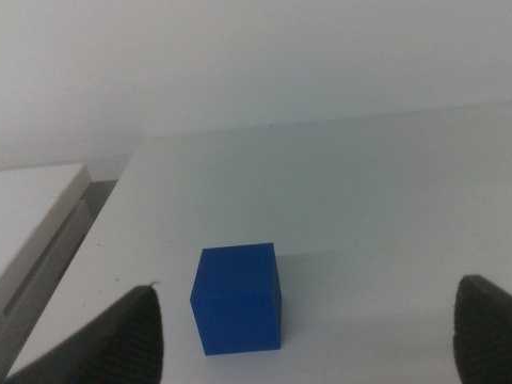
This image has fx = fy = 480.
How far to go forward till I'm level with the blue cube? (Unit: meters) Number only.
=> 0.146
Would you say the blue cube is left or right of the gripper?
=> left
